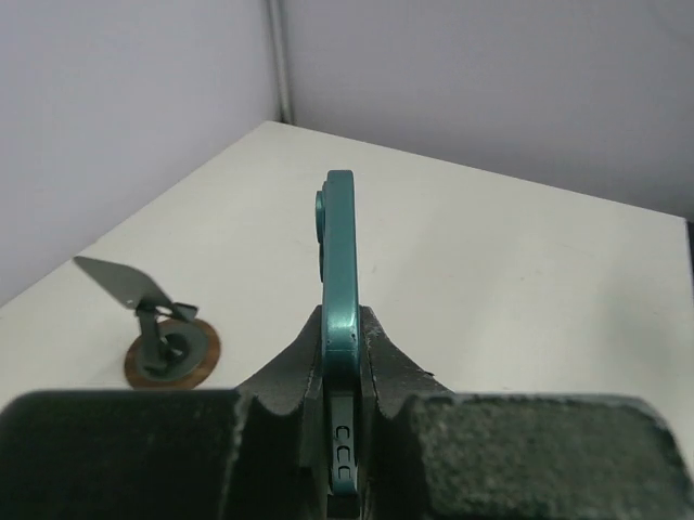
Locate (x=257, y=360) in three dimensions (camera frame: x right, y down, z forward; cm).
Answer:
(-9.1, 9.3, 42.1)

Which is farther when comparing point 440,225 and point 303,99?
point 303,99

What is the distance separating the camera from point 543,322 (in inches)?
17.55

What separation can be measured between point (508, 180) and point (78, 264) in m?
0.554

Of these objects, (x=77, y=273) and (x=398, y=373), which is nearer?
(x=398, y=373)

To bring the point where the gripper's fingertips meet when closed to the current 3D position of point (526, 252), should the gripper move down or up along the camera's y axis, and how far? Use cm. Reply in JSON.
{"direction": "up", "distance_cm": 3.4}

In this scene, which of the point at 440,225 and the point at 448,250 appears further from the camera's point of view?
the point at 440,225

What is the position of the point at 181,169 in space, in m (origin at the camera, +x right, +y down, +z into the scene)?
(-0.260, -0.151, 0.656)

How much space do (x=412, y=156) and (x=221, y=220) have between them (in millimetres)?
317

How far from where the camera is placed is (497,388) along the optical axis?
15.52 inches

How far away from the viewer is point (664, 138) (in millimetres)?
583

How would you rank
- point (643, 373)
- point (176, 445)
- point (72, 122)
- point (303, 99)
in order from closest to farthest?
1. point (176, 445)
2. point (643, 373)
3. point (72, 122)
4. point (303, 99)

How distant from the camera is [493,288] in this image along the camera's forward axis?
481 millimetres

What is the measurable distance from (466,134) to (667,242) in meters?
0.331

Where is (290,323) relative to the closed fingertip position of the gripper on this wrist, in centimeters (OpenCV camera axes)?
(-6.2, 4.3, 30.4)

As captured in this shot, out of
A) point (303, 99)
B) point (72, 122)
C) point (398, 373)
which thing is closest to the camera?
point (398, 373)

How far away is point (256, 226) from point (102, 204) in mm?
202

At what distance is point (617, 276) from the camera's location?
489mm

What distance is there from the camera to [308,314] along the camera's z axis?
1.515 ft

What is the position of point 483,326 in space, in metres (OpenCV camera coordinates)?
(0.140, 0.063, 0.444)

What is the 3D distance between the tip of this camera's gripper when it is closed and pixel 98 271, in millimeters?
262

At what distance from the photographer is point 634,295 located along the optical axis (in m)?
0.470

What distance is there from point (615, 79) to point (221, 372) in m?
0.618

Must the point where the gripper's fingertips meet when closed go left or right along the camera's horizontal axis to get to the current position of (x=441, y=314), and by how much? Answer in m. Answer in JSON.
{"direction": "right", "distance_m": 0.101}

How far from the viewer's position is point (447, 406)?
33 mm

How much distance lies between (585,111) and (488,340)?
1.310ft

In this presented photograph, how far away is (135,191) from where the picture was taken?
590 mm
